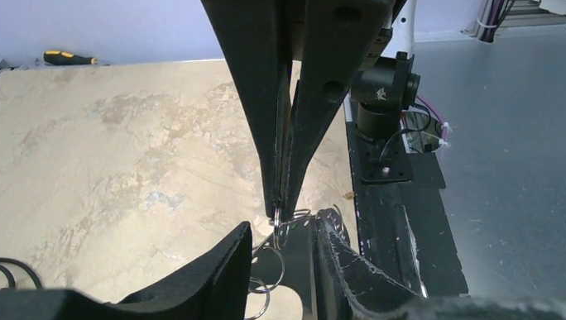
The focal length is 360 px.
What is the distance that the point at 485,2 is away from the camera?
2.174 ft

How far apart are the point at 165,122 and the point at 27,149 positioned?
22.5cm

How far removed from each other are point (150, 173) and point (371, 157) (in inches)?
12.97

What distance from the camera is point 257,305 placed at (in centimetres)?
39.4

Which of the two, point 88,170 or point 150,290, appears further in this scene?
point 88,170

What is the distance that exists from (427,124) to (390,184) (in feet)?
0.435

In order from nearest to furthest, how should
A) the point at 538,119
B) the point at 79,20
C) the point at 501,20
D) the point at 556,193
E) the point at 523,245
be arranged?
1. the point at 523,245
2. the point at 556,193
3. the point at 538,119
4. the point at 501,20
5. the point at 79,20

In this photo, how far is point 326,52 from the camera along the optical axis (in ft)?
0.337

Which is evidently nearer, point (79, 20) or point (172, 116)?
point (172, 116)

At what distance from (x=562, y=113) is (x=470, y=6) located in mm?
281

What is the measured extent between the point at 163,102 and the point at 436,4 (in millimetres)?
555

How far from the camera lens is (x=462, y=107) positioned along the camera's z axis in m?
0.569

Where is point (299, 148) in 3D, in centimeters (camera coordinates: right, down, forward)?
(0.6, -0.4, 13.7)

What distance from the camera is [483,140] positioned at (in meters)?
0.516

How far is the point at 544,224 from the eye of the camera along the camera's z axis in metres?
0.415

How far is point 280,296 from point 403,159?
0.840 ft

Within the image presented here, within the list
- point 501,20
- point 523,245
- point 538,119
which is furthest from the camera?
point 501,20

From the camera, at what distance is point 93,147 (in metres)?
0.597

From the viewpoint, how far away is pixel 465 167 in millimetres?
486

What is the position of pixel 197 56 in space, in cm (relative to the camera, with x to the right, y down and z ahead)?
(-18.8, -22.8, 80.2)

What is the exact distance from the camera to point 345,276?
8.7cm

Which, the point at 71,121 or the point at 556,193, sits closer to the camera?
the point at 556,193

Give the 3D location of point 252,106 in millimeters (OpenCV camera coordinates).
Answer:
(-10, -19, 127)
